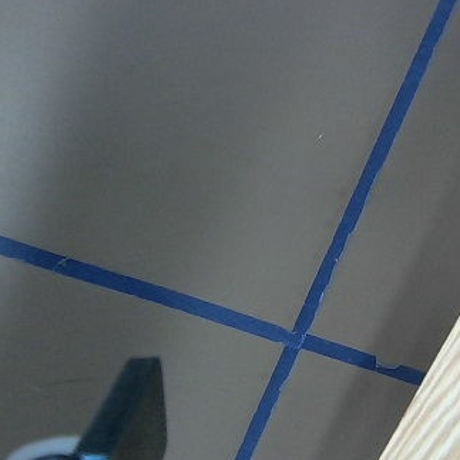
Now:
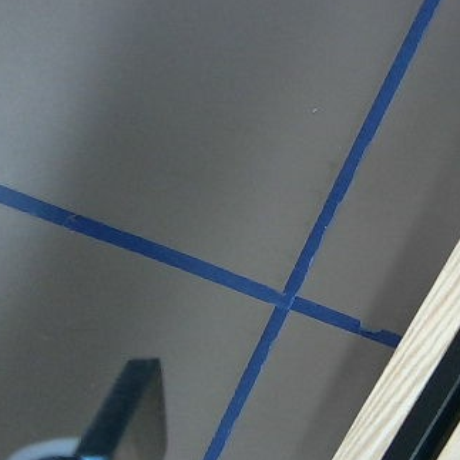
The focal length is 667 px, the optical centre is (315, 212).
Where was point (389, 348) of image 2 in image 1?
[407, 385]
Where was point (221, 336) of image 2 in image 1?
[228, 380]
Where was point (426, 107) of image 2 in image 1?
[439, 128]
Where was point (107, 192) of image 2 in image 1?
[100, 233]
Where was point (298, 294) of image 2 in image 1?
[309, 331]
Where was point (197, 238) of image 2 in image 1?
[198, 278]
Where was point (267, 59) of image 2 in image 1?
[266, 83]
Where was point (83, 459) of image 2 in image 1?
on the gripper
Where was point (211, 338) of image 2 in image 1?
[217, 382]
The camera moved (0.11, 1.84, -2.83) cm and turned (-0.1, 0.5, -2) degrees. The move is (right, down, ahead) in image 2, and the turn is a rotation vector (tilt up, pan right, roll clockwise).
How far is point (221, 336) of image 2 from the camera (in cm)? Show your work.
Same point in image 1: (228, 380)
Lens distortion: small
Corrected for the turn = (228, 380) rotated by (0.1, -0.5, 2) degrees = (216, 376)
Shift in y = 376 - 336 = 40 px
Pixels from centre = 376 - 212 = 164 px
Depth = (focal length * move down - pixels from centre * move ahead) / shift = (667 * 1.84 - 164 * (-2.83)) / 40 = (1227.28 - (-464.12)) / 40 = 1691.4 / 40 = 42.3 cm
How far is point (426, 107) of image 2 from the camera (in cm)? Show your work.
Same point in image 1: (439, 128)
Lens distortion: small
Corrected for the turn = (439, 128) rotated by (0.1, -0.5, 2) degrees = (436, 131)
Shift in y = 131 - 107 = 24 px
Pixels from centre = 131 - 212 = -81 px
Depth = (focal length * move down - pixels from centre * move ahead) / shift = (667 * 1.84 - (-81) * (-2.83)) / 24 = (1227.28 - 229.23) / 24 = 998.05 / 24 = 41.6 cm
